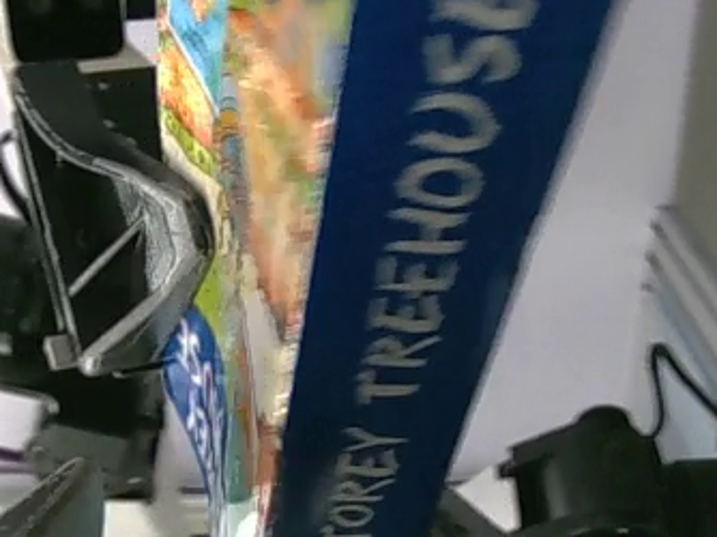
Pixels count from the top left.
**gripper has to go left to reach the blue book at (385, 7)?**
no

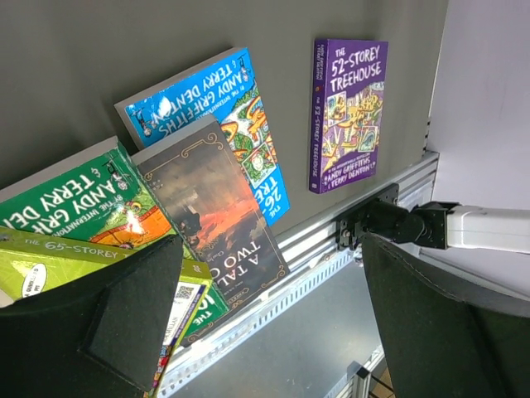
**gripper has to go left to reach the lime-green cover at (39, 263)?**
yes

